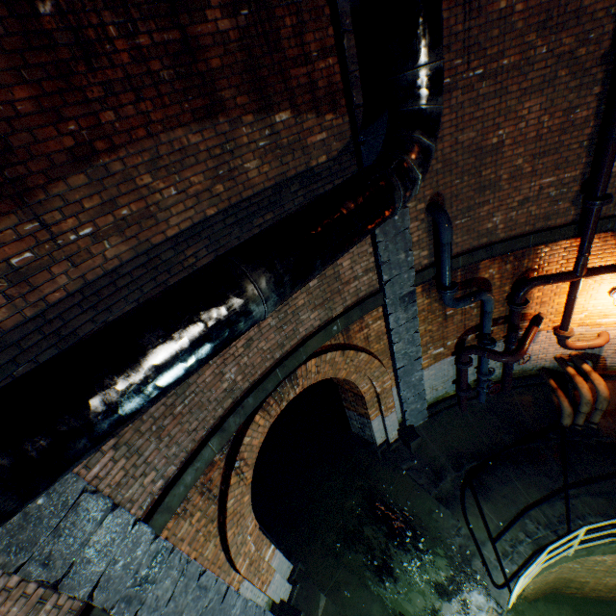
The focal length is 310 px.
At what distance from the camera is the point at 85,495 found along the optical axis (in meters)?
2.76

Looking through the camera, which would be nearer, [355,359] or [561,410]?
[355,359]

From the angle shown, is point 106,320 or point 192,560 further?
point 192,560

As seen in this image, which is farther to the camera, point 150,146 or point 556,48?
point 556,48

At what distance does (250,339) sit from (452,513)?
6220 millimetres

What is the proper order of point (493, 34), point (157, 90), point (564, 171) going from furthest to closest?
point (564, 171) → point (493, 34) → point (157, 90)

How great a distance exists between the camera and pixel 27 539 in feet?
7.86

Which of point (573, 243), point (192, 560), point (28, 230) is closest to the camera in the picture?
point (28, 230)

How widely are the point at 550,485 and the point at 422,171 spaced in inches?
296

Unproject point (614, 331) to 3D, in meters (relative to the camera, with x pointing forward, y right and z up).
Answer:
(7.03, 7.00, -0.54)

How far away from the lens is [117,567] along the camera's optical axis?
9.95 ft

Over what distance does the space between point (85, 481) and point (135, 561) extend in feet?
3.85

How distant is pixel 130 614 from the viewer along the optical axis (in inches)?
124

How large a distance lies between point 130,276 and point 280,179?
7.19ft

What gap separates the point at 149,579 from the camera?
132 inches

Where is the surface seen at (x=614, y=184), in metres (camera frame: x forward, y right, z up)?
(5.34, 5.31, 2.14)

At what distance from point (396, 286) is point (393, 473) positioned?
514cm

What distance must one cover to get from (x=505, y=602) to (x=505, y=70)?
351 inches

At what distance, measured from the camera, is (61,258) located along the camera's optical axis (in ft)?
8.68

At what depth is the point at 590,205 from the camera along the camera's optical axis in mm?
5180

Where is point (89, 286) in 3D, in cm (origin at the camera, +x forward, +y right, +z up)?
(284, -201, 20)

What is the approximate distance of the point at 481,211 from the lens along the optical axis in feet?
18.4

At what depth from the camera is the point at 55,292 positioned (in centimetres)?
264
